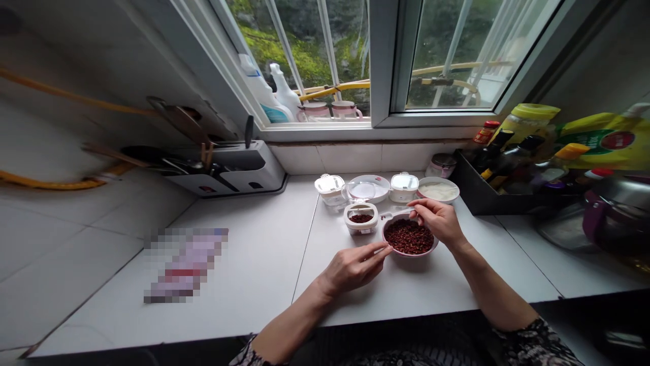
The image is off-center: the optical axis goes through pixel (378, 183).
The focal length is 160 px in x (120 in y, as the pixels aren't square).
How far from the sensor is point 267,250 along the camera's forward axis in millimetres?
410

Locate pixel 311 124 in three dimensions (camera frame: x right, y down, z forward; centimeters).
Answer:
(-20.5, -24.3, 49.1)

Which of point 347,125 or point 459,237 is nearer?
point 459,237

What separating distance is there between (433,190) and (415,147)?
0.22 meters

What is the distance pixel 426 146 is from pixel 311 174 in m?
0.44

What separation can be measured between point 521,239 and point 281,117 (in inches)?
31.95

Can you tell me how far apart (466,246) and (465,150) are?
39.0cm

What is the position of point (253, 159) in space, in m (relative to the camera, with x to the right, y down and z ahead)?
(-0.322, -0.083, 0.411)

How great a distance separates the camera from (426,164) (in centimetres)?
59.4

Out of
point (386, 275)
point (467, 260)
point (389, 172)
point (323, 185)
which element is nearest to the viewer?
point (467, 260)

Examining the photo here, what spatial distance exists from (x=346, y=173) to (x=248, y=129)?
0.31m

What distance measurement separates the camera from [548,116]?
1.213 ft

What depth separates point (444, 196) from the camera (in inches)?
17.56

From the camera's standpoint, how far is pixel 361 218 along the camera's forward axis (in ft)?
1.33

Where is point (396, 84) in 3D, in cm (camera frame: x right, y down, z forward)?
(4.7, -33.6, 40.4)

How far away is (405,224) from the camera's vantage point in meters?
0.39

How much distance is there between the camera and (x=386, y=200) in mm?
485

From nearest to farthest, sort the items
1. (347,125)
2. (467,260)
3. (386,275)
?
(467,260), (386,275), (347,125)

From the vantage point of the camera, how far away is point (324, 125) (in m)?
0.49

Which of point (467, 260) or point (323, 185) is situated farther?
point (323, 185)

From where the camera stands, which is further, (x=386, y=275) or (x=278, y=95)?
(x=278, y=95)

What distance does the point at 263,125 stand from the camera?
0.46 metres

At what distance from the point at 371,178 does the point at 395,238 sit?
238mm
